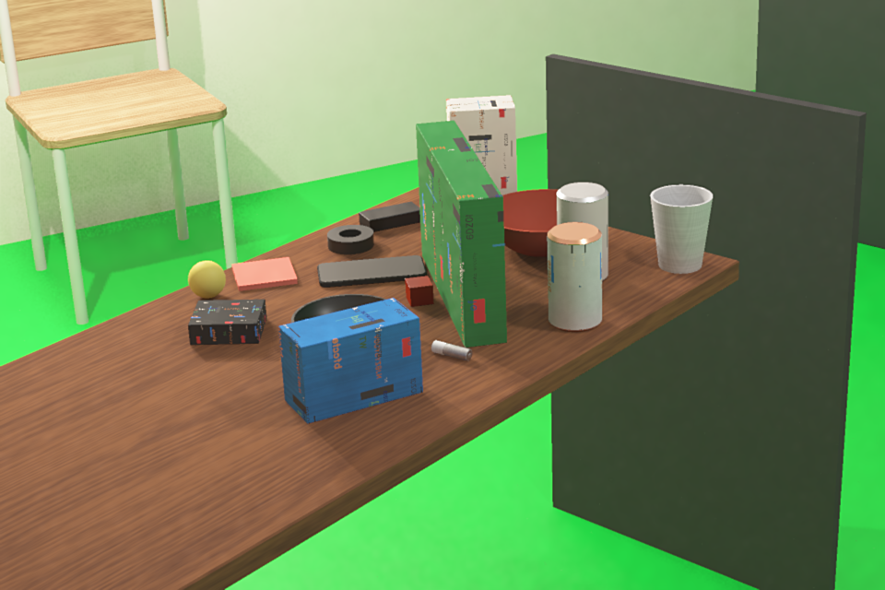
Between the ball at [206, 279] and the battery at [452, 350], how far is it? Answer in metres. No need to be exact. Approx. 0.4 m.
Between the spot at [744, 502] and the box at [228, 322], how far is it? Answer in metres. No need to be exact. Approx. 1.1 m.
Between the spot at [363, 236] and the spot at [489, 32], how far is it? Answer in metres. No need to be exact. Approx. 2.6 m.
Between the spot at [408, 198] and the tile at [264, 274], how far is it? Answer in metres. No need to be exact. Approx. 0.3 m.
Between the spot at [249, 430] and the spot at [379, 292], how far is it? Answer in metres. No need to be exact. Approx. 0.4 m.
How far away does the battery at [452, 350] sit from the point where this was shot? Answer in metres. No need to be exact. Approx. 2.0 m.
